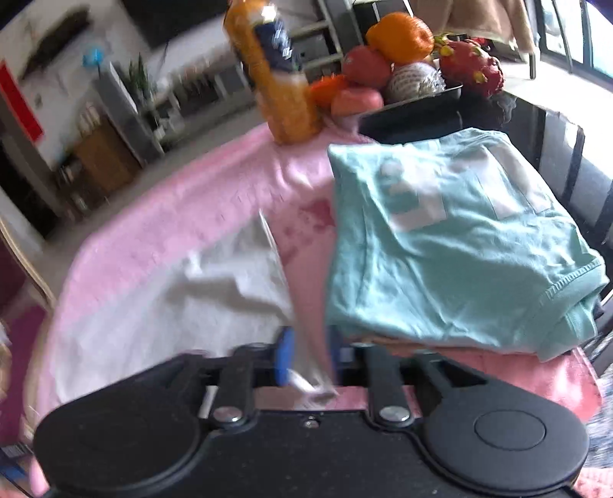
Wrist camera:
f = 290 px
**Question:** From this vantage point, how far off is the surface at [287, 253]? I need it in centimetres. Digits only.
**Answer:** 29.9

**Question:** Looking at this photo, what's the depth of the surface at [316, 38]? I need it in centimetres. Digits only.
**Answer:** 173.1

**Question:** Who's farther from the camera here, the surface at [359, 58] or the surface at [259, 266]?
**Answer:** surface at [359, 58]

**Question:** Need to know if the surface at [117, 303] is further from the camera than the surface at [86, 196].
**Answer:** no

